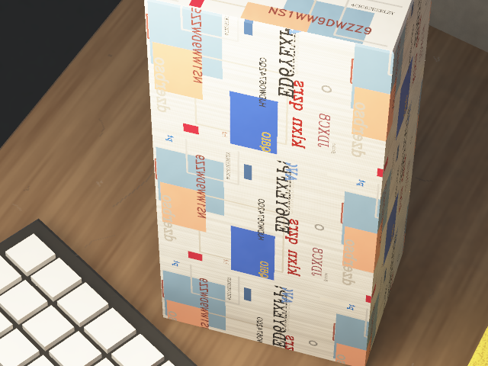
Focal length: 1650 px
proximity winner the spot at pixel x=290, y=256 vs the spot at pixel x=480, y=78: spot at pixel x=290, y=256
lens-to-spot at pixel x=345, y=171 distance (centimetres): 63.1
3D dist the spot at pixel x=191, y=186 to the spot at pixel x=19, y=304 (centimetres): 10.9
the spot at pixel x=449, y=34 depth from viewpoint (centimetres): 86.4
the spot at pixel x=19, y=304 camera distance (centimetres): 72.3
